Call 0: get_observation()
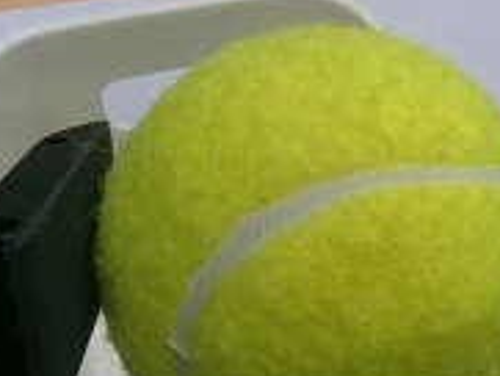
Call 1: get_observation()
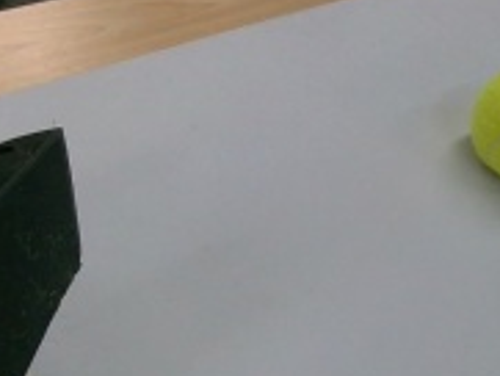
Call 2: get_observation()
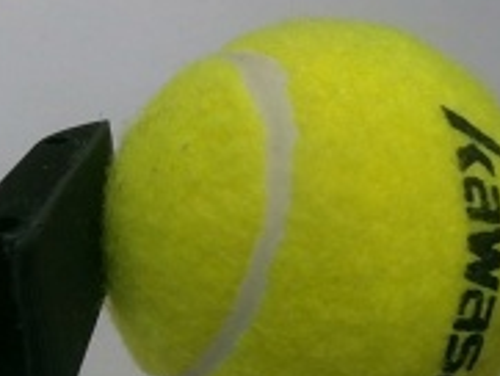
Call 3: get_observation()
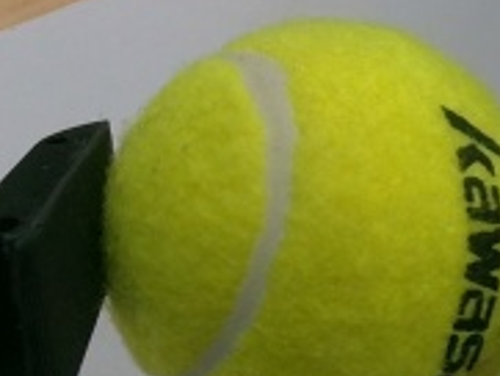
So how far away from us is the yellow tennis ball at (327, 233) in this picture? 3.0 inches
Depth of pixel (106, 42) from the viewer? 14.5 inches
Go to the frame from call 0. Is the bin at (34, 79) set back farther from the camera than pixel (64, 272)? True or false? true
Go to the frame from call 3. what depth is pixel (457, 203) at 3.1 inches
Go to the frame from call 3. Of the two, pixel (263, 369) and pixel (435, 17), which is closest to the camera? pixel (263, 369)
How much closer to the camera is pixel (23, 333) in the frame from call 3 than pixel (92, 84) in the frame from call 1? 10.8 inches
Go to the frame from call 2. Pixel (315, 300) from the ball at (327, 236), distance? 0.3 inches
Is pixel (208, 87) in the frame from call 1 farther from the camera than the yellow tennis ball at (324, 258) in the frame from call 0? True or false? true
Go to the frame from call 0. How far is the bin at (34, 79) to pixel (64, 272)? 3.1 inches
